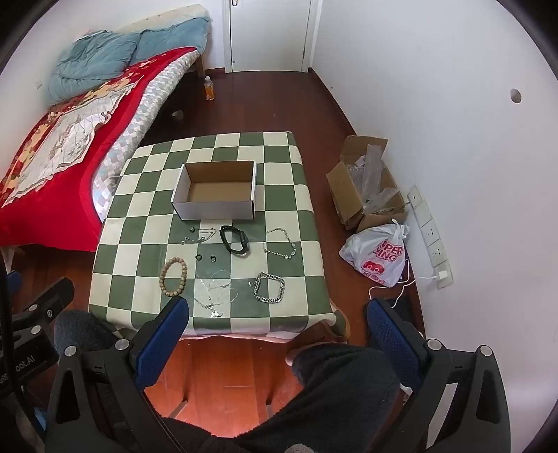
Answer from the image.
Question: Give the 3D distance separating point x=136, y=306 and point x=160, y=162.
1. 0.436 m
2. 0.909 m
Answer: 1

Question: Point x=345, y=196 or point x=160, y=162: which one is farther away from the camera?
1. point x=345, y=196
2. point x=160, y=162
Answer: 1

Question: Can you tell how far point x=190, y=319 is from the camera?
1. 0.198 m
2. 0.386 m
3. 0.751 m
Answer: 2

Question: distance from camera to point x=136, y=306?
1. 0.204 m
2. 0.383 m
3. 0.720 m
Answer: 2

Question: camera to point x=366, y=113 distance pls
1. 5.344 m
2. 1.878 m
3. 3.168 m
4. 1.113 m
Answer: 4

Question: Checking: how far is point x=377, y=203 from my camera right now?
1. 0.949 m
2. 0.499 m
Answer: 1

